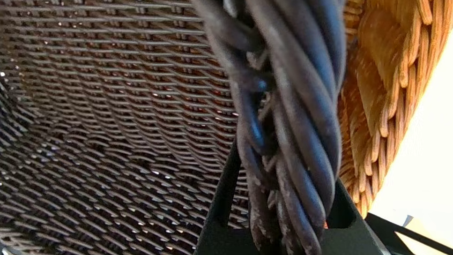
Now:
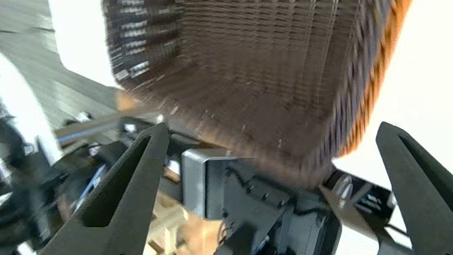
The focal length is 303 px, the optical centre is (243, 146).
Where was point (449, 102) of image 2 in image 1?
out of view
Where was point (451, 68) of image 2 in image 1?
out of view
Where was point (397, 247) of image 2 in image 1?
out of view
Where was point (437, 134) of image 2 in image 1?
out of view
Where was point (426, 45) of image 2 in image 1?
out of view
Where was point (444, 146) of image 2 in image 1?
out of view
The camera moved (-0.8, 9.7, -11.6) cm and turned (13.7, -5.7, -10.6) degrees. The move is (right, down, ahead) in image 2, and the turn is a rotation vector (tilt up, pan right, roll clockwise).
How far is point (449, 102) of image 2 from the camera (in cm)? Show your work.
Same point in image 1: out of view, so can't triangulate
Depth by eye ≈ 32.2 cm
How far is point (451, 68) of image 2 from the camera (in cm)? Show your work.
Same point in image 1: out of view, so can't triangulate
Depth by eye ≈ 31.1 cm
